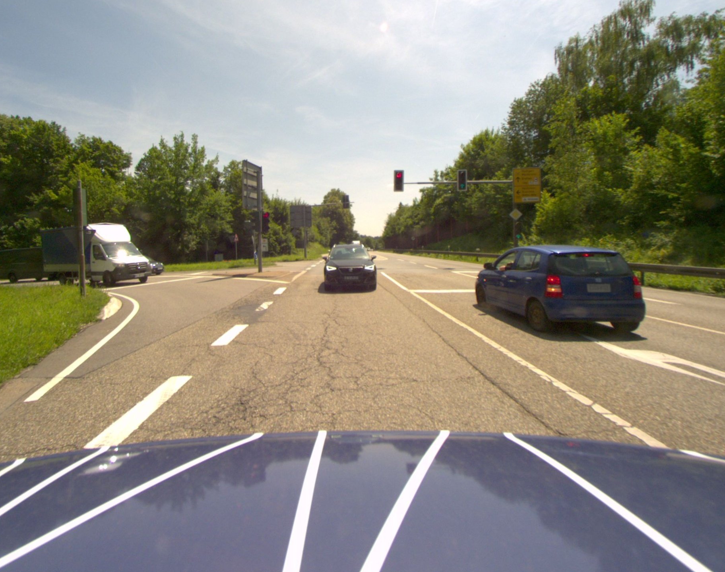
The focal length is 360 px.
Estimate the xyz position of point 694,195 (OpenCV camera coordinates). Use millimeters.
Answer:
(13926, -3948, 16786)

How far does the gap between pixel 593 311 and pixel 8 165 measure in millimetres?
71929

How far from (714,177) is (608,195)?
726 centimetres

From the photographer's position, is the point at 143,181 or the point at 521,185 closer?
the point at 521,185

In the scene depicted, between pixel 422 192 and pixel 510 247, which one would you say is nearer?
pixel 510 247

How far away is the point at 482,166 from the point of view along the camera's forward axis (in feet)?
145

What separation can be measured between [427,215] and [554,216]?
31.1 metres

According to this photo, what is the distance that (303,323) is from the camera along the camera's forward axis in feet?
25.6

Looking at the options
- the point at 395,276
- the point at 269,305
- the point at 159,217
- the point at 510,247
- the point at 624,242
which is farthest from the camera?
the point at 159,217

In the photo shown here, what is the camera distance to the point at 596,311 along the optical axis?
6.10 m

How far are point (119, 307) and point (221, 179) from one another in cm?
5456

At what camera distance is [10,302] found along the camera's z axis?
12.4 meters

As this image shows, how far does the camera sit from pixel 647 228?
780 inches

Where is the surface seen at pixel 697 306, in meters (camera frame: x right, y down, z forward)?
(8.31, 0.44, 10.23)

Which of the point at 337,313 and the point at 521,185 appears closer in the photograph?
the point at 337,313

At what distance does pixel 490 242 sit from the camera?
3599 centimetres

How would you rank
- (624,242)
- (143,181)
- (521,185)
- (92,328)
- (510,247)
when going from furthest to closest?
(143,181)
(510,247)
(521,185)
(624,242)
(92,328)

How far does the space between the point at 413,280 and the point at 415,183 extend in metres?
10.8

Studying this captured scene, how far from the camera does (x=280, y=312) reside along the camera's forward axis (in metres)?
9.15

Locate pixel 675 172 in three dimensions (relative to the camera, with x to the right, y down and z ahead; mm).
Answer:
(14692, -5502, 18556)

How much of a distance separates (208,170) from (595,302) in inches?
1816

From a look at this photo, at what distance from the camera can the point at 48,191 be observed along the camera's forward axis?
4477 cm

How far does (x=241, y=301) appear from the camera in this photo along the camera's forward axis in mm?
11009
